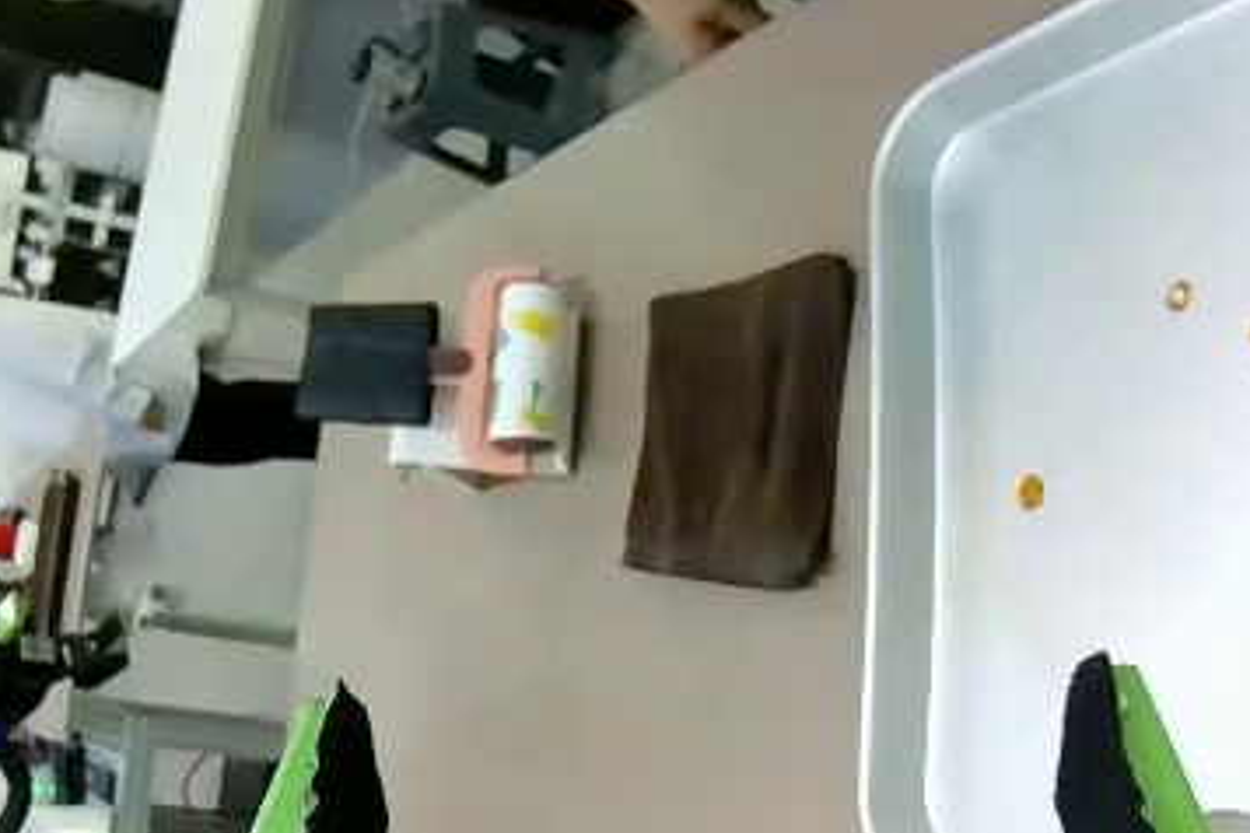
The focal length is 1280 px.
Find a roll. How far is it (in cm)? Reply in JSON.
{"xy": [533, 344], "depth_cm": 78.6}
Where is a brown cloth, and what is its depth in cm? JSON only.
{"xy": [744, 355], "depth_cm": 65.1}
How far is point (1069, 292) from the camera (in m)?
0.478
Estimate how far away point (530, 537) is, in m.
0.821
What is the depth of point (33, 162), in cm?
497.2
